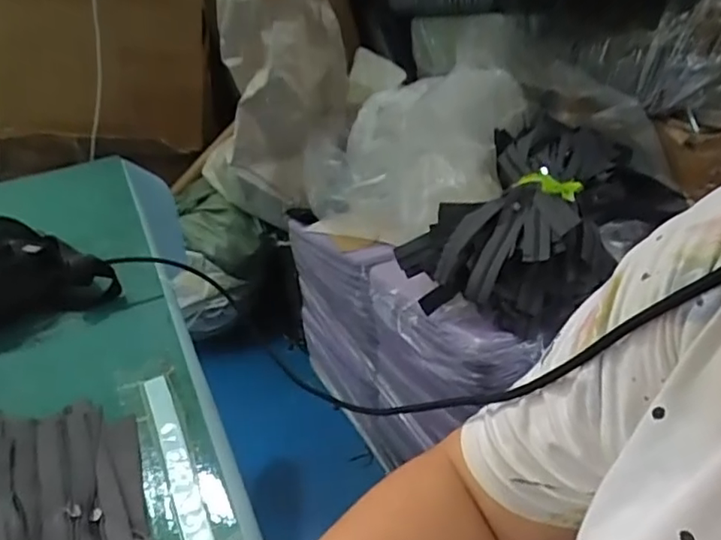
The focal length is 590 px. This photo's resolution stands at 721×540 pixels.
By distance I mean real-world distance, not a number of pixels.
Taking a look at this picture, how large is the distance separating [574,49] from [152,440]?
1.172 meters

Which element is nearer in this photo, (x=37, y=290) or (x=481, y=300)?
(x=37, y=290)

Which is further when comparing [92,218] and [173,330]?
[92,218]

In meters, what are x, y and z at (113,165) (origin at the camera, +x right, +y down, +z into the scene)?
(-0.416, -0.176, 0.996)

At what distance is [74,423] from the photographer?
519 mm

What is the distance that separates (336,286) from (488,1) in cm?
76.8

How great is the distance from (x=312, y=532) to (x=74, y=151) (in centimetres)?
111.1

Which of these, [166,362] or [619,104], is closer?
[166,362]

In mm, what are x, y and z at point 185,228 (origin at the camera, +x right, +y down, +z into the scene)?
(-467, -111, 1580)

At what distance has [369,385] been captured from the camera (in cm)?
129.7

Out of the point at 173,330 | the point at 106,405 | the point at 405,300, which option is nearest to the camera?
the point at 106,405

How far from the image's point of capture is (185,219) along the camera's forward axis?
158.1 centimetres

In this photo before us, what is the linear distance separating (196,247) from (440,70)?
0.797 meters

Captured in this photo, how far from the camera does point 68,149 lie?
1.514 m

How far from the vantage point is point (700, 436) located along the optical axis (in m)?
0.231

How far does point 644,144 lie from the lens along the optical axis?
109.5cm

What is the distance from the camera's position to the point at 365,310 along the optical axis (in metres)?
1.237

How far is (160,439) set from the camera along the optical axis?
504 mm

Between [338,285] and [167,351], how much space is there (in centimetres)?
71.2

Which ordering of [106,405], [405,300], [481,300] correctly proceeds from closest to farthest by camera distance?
[106,405]
[481,300]
[405,300]

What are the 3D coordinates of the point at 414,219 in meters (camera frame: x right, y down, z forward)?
(0.092, -0.085, 0.998)

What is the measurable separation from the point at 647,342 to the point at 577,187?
78.8cm

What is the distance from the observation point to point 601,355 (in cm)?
28.4
